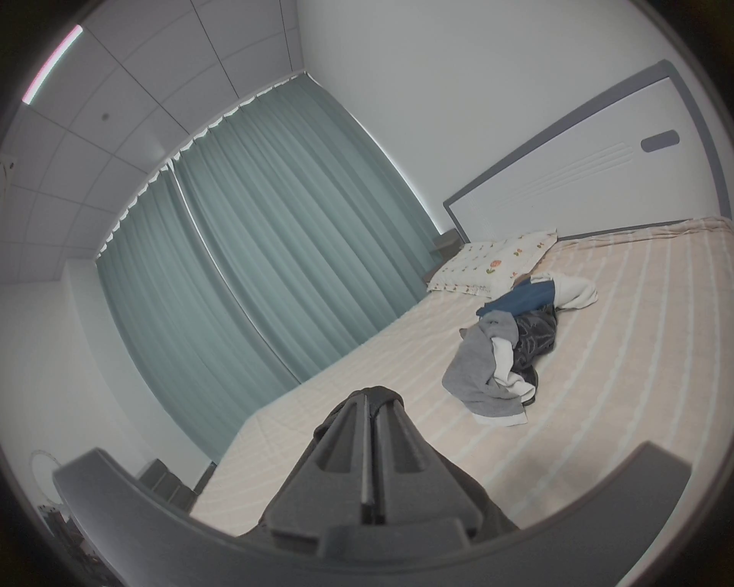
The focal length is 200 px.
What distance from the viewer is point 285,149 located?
1409 mm

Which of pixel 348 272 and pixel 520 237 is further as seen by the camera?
pixel 348 272

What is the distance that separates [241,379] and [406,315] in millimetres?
1511

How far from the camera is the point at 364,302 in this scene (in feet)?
5.18

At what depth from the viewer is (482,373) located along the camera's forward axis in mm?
347

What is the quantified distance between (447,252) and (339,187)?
3.359ft

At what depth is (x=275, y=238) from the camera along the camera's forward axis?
4.780 ft

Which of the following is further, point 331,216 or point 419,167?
point 331,216

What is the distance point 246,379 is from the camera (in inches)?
58.80

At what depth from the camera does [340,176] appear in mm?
1490

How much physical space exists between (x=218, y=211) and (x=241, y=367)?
134.9cm

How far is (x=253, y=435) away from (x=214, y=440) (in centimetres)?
142.3

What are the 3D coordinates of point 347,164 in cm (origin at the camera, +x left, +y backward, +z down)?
(15.6, -148.9, -109.3)

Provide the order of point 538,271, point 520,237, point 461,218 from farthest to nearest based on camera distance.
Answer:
1. point 461,218
2. point 520,237
3. point 538,271

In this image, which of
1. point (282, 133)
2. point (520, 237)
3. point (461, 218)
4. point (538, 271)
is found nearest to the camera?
point (538, 271)

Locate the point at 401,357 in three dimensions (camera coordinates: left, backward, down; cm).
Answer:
(-14.6, -80.1, 26.5)

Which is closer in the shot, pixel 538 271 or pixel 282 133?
pixel 538 271

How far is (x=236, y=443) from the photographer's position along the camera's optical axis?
861 millimetres

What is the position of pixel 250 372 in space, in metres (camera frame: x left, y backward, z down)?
(0.997, -1.493, 0.681)

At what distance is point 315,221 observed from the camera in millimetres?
1489

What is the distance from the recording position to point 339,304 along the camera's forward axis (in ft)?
5.10

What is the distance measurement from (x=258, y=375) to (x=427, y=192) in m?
2.04

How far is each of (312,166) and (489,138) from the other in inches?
52.24
